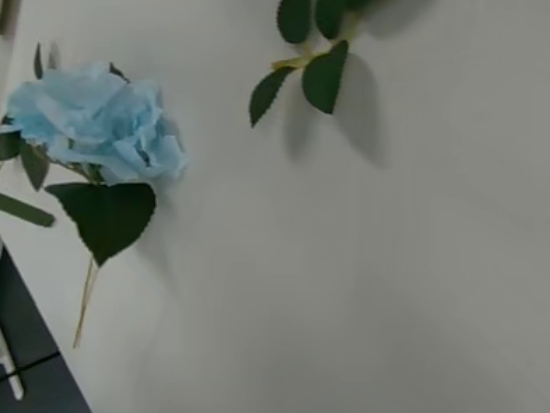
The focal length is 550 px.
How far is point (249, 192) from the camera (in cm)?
37.4
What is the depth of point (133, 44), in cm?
48.3
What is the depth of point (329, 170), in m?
0.323
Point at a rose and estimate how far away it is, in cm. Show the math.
Position in the image: (94, 114)
Edges: (16, 91), (182, 151)
Size in pixels = √((182 - 16)² + (151 - 91)²) = 177 px
True size ≈ 14.2 cm
Depth = focal length × true size / size in pixels = 550 × 14.2 / 177 = 44.1 cm
